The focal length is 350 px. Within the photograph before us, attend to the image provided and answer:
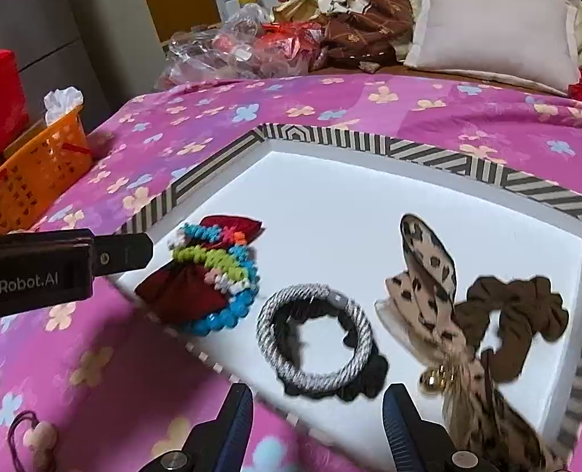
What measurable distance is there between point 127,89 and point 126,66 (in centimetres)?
12.6

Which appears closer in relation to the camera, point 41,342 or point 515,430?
point 515,430

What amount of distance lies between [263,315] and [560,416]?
15.6 cm

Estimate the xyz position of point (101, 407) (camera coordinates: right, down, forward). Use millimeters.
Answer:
(-127, 105, 184)

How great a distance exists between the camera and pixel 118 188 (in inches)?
17.30

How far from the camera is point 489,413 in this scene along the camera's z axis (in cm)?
10.7

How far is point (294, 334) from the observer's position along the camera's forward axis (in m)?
0.195

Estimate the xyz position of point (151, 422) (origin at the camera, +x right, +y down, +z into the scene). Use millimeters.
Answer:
(-84, 104, 170)

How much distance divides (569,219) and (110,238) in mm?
294

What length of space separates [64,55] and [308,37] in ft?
3.179

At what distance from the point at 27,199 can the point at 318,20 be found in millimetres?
788

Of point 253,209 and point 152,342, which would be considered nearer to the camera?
point 152,342

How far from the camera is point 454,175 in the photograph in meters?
0.256

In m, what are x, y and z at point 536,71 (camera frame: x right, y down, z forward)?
(0.500, -0.385, 0.548)

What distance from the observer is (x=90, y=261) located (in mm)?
107

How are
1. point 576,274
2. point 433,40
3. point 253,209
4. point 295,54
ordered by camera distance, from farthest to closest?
point 295,54
point 433,40
point 253,209
point 576,274

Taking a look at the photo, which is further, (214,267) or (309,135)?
(309,135)

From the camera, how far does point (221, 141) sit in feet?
1.501

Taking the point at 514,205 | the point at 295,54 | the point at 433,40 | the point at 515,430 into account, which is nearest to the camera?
the point at 515,430

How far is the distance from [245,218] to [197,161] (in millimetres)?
193

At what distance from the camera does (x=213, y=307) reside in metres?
0.209

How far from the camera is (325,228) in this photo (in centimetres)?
26.1

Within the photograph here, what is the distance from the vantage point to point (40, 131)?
458 millimetres
